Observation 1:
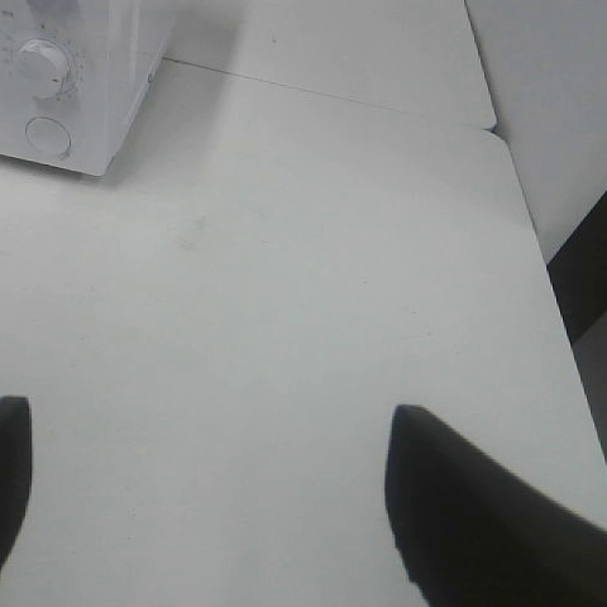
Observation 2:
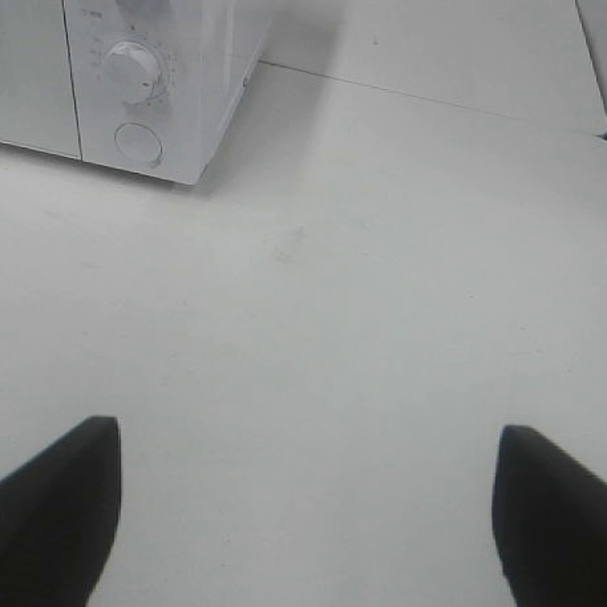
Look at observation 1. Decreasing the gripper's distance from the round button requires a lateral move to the left.
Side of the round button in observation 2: left.
